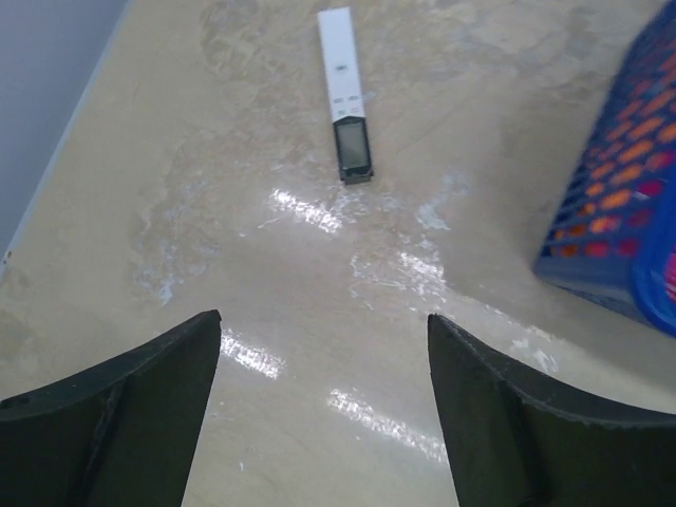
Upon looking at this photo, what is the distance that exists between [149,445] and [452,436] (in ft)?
0.257

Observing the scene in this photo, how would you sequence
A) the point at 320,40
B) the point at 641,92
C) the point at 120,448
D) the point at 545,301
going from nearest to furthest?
the point at 120,448, the point at 641,92, the point at 545,301, the point at 320,40

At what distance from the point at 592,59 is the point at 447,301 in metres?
0.253

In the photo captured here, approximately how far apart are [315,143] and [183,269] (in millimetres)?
169

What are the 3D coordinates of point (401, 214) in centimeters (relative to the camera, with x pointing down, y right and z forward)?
(-3.8, 5.1, 36.9)

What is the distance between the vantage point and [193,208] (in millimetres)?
382

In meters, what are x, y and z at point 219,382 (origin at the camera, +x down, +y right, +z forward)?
(0.114, -0.114, 0.373)

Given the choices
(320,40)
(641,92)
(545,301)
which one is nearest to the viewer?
(641,92)

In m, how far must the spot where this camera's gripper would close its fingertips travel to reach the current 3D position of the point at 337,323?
0.223

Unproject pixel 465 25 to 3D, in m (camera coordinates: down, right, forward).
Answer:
(-0.211, 0.110, 0.373)

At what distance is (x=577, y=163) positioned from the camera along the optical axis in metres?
0.360

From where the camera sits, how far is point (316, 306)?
37.0 centimetres

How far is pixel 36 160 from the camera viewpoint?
0.396 m

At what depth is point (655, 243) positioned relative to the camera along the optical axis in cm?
15.9

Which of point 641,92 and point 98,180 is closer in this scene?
point 641,92

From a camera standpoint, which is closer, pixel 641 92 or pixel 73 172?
pixel 641 92

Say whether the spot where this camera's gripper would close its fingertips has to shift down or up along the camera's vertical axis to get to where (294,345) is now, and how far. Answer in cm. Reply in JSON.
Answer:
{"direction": "down", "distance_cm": 5.5}

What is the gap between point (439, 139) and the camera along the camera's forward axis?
14.58 inches

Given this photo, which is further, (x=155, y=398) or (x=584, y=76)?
(x=584, y=76)

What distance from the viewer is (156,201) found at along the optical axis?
38.5 centimetres

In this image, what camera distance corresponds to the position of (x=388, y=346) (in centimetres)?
36.4

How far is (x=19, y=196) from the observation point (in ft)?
1.298

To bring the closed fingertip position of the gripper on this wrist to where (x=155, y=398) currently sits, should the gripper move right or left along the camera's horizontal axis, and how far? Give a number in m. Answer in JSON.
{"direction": "left", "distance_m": 0.036}

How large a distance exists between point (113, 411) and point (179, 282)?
320mm

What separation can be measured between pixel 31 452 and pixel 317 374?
31.9cm

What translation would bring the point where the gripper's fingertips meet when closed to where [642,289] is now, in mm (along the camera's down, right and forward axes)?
(-12, 123, 9)

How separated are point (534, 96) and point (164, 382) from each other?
15.11 inches
